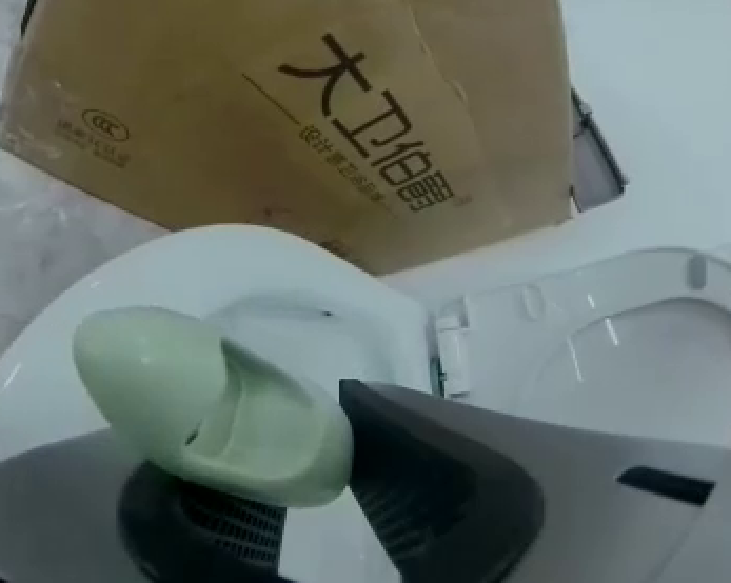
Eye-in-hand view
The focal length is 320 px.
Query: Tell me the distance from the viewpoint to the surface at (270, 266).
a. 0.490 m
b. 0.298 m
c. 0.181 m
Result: c
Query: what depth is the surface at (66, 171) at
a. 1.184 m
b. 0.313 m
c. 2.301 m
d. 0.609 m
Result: b
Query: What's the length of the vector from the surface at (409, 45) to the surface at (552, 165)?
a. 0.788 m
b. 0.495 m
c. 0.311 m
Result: c
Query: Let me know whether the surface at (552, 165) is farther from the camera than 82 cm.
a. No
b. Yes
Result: a
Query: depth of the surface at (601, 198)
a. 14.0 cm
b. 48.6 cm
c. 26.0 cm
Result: b
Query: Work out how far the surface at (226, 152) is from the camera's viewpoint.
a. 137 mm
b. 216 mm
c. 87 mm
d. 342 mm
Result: d
